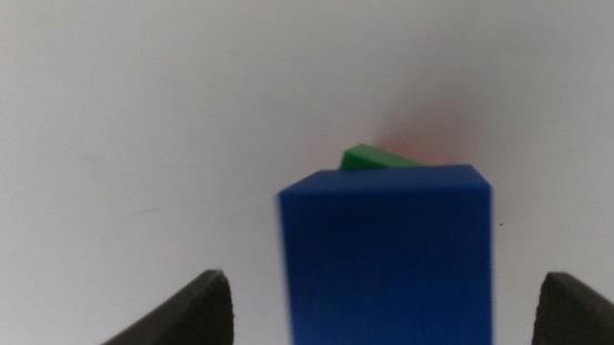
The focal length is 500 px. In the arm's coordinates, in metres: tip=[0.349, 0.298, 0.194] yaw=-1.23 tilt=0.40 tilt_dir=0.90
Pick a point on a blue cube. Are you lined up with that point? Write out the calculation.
Blue cube: at (385, 229)
Where the gripper would land: (397, 284)
Gap right in the picture ~ -0.003 m
Gap up in the picture ~ 0.016 m
Picture right, in the arm's axes = (cos(yaw), sin(yaw)) = (cos(-1.23), sin(-1.23)) = (0.334, -0.942)
Picture up, in the arm's axes = (-sin(yaw), cos(yaw)) = (0.942, 0.334)
Move = gap right * picture right + gap up * picture up = -0.003 * (0.334, -0.942) + 0.016 * (0.942, 0.334) = (0.014, 0.008) m
Target = tip + move = (0.349, 0.298) + (0.014, 0.008) = (0.363, 0.306) m
Distance to move = sqrt(0.014**2 + 0.008**2) = 0.016 m
Lined up (within 0.02 m)? 0.016 < 0.02, so yes
